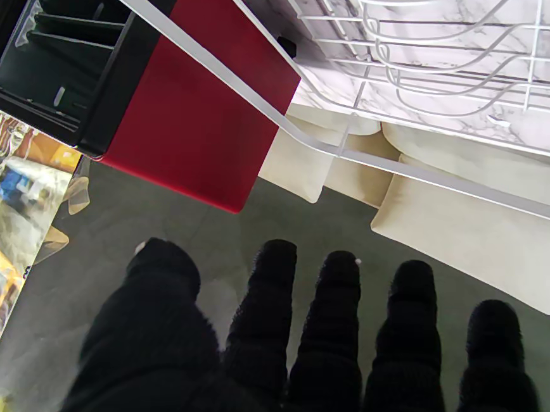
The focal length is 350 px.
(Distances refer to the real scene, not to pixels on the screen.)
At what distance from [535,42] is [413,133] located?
348 millimetres

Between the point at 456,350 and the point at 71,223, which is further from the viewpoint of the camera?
the point at 71,223

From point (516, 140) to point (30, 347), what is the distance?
1.147m

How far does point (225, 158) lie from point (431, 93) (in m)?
0.210

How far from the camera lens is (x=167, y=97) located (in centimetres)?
29.4

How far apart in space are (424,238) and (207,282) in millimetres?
441

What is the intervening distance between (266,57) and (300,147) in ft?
1.151

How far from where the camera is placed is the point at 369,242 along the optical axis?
0.602 meters

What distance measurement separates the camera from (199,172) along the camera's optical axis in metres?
0.341

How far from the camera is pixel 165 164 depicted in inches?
12.27

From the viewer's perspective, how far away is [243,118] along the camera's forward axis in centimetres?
35.7

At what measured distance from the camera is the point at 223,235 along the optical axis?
74.6 cm

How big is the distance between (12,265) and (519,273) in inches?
72.32

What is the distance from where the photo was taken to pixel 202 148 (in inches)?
13.12

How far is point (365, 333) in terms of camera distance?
1.844 ft

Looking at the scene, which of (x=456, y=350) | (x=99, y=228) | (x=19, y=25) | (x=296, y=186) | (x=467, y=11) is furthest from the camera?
(x=99, y=228)

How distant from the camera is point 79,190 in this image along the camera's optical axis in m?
0.970

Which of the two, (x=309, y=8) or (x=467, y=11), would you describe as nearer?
(x=467, y=11)

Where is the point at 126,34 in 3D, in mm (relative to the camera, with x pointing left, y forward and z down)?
(103, 263, -120)

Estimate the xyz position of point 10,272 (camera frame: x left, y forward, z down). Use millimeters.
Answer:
(1103, 1569, 283)

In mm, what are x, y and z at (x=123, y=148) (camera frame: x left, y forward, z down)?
(114, 282, -43)

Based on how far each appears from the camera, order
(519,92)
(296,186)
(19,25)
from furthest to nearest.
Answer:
(296,186), (19,25), (519,92)

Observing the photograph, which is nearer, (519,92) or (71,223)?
(519,92)
